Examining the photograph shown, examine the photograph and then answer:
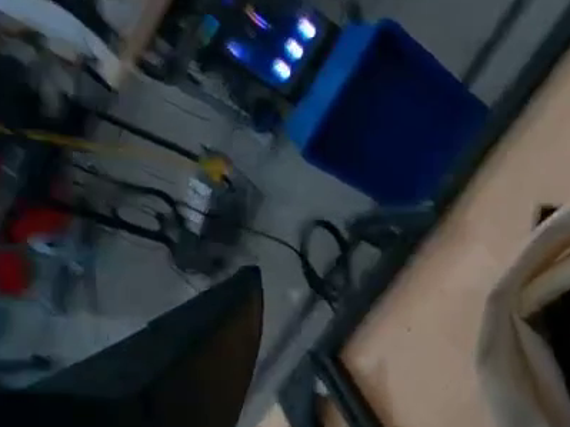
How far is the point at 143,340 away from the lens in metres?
0.073

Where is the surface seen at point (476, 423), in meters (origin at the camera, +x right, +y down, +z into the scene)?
(0.150, 0.165, 0.346)

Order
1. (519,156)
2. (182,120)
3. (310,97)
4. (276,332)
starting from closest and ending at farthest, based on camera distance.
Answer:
1. (519,156)
2. (310,97)
3. (276,332)
4. (182,120)

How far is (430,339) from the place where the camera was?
40.5 centimetres

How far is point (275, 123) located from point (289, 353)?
137.0 cm

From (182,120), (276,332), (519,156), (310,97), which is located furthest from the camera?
(182,120)

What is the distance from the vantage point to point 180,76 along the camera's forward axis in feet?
9.048

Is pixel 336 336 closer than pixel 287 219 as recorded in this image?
Yes

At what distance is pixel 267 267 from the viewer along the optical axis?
7.558 ft

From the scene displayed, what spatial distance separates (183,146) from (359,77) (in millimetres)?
1847

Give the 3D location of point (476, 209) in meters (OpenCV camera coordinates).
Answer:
(0.179, -0.004, 0.414)

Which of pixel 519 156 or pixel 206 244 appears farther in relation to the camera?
pixel 206 244

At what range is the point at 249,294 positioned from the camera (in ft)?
0.304

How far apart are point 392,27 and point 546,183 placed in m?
1.030

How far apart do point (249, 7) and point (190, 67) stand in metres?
0.577

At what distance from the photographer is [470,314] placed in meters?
0.382

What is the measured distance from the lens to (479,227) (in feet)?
1.324

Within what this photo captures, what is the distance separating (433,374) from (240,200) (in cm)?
229.8

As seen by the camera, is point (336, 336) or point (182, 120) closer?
point (336, 336)

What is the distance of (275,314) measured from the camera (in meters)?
2.144

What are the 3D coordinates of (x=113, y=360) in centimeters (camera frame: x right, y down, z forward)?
(-2.3, 2.0, 6.7)

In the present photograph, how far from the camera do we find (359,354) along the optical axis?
46.5 cm

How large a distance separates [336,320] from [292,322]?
159.8 centimetres
